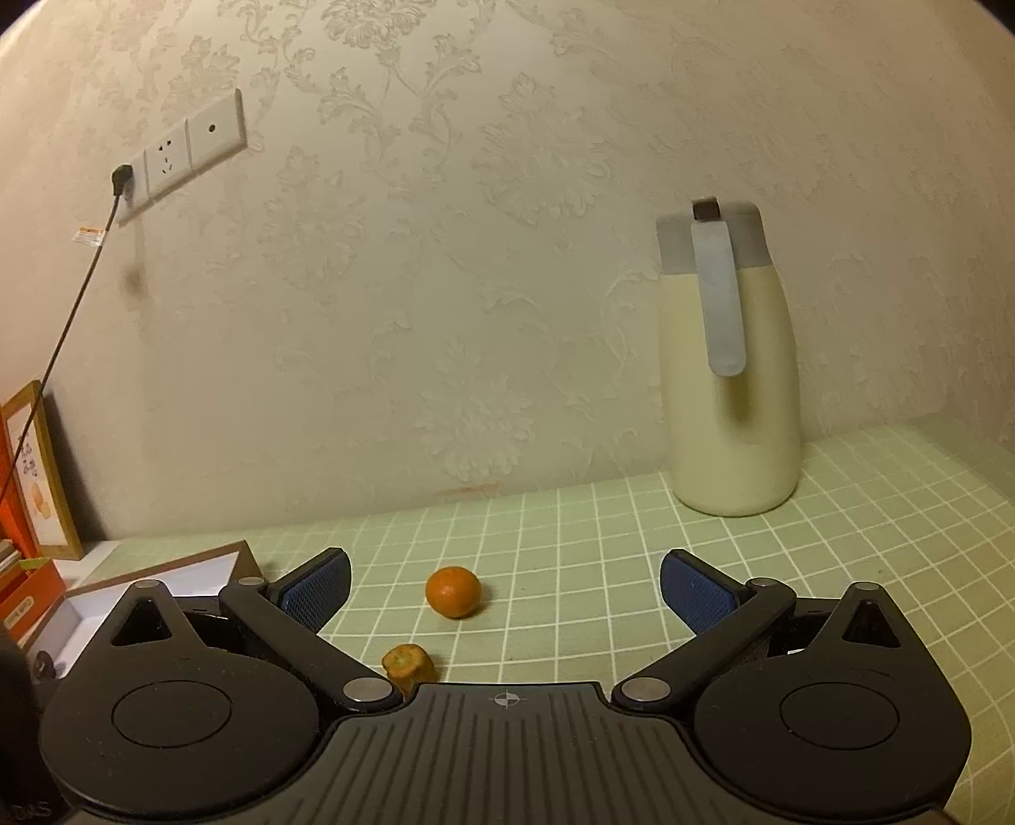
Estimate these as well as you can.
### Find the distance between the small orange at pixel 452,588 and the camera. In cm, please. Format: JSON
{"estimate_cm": 34.5}

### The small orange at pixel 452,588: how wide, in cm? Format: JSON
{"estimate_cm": 4.4}

